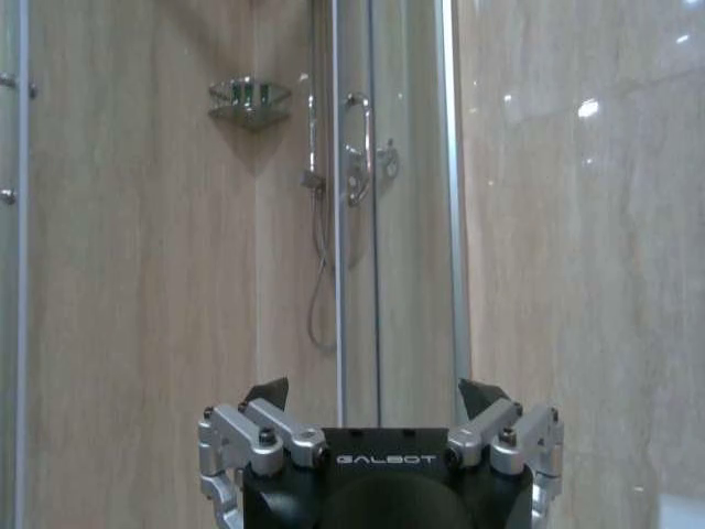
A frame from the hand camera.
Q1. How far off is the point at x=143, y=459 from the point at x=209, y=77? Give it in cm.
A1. 81.7 centimetres

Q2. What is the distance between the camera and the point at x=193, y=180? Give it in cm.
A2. 103.2 centimetres

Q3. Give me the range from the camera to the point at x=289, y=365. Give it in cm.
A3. 107.2 centimetres

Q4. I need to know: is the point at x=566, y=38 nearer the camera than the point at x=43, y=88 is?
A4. yes

